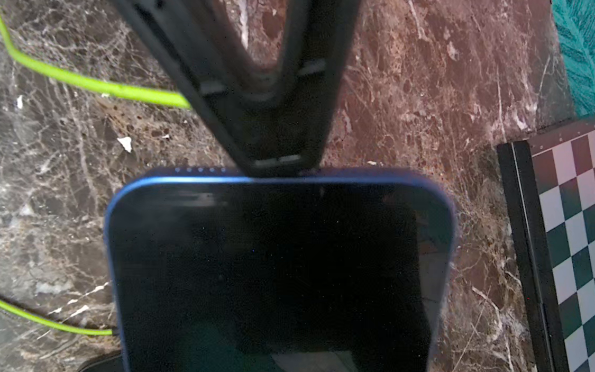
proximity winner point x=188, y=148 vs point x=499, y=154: point x=188, y=148
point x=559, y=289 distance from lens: 34 centimetres
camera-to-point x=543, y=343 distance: 35 centimetres
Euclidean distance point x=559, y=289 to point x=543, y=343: 6 centimetres
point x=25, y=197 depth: 17 centimetres
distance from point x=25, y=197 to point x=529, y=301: 42 centimetres
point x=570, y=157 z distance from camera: 35 centimetres
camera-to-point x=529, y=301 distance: 36 centimetres
